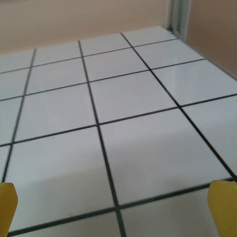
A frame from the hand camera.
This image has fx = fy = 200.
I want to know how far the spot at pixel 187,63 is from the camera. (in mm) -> 319 mm
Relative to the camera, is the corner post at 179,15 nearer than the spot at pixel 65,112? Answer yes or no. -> No
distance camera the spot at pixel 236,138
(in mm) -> 196 mm
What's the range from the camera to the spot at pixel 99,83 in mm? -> 295 mm
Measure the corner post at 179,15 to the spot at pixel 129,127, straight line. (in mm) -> 390 mm
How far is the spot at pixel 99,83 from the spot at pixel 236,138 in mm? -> 189 mm
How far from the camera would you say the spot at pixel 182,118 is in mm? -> 224 mm
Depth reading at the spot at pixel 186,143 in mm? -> 195 mm
